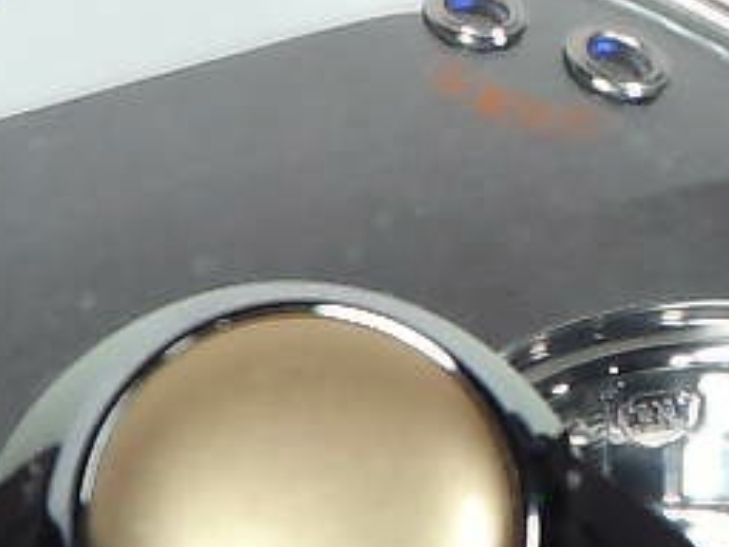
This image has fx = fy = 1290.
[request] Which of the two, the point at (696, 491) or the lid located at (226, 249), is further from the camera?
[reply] Comparing the lid located at (226, 249) and the point at (696, 491), the more distant object is the lid located at (226, 249).
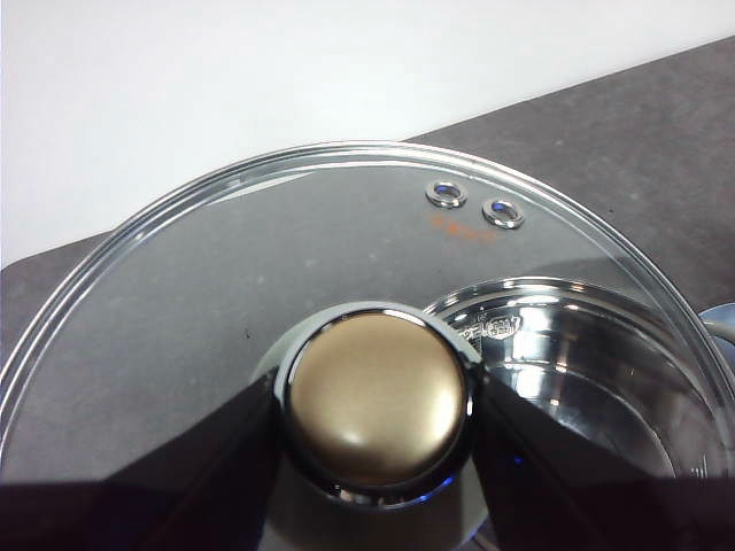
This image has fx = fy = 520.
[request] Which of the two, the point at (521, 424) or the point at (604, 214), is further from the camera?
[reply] Comparing the point at (604, 214) and the point at (521, 424), the more distant object is the point at (604, 214).
